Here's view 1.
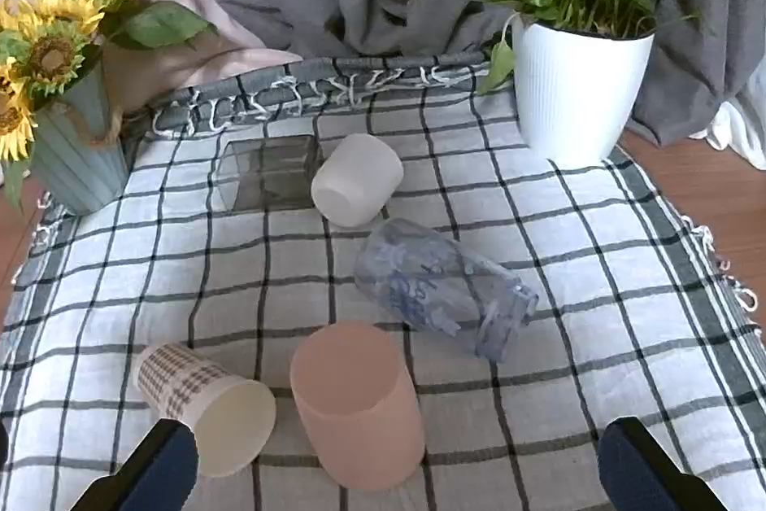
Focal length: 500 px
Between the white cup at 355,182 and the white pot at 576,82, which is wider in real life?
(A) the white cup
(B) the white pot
(B)
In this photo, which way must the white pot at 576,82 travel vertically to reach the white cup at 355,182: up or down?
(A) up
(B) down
(B)
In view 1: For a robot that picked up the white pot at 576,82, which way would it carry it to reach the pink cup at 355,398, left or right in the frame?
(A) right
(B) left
(B)
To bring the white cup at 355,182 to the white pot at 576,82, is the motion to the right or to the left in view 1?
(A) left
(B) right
(B)
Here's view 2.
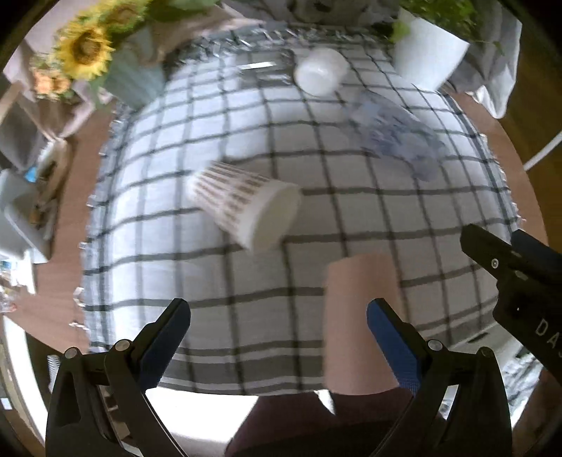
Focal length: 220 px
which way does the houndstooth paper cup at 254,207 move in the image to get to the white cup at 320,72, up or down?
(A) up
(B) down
(A)
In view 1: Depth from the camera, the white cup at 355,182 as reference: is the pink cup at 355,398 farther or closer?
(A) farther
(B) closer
(B)
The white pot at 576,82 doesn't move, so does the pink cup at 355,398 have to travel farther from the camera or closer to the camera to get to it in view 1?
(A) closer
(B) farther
(B)
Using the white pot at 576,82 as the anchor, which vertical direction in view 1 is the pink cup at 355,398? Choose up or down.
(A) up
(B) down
(B)
